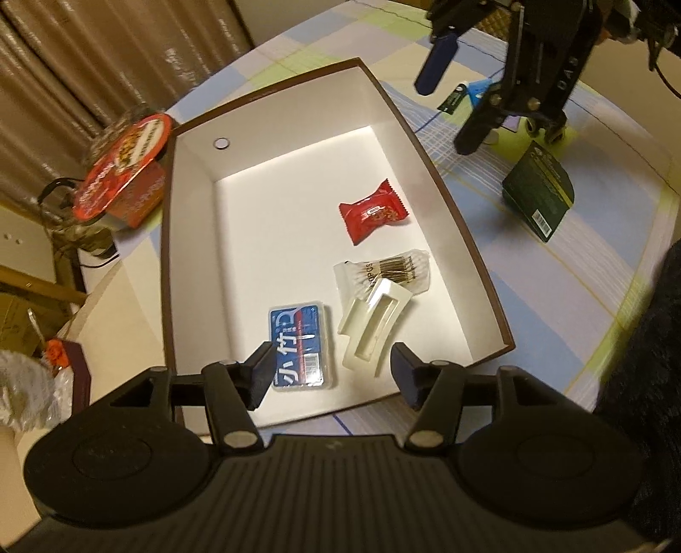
What's the straight distance from the brown-rimmed white box seen at <464, 238> over to the red-lidded noodle bowl seen at <124, 170>? Answer in centimeters. Digits only.
=> 42.5
how far between the black USB stick seen at <452, 99> and the red candy packet seen at <373, 212>
Answer in centimeters. Digits only.
=> 24.1
Measure how far the point at <593, 318> and the blue floss case seen at <301, 347> are from each other. Answer in centimeters. Digits only.
=> 31.1
Say which is more distant from the camera: the red-lidded noodle bowl seen at <124, 170> or the cream hair clip seen at <375, 326>.
=> red-lidded noodle bowl
Depth of the brown-rimmed white box seen at <464, 238> from the viewer? Answer in centimeters. Digits only.
=> 20.9
How far apart are the cream hair clip seen at <375, 326> and the point at <207, 31> in real space, point to point? Answer in centimeters. Digits only.
=> 152.9
What's the 3D distance the dark green packet seen at <539, 192> to the point at <310, 163>? Answer in centimeters. Digits only.
=> 28.4
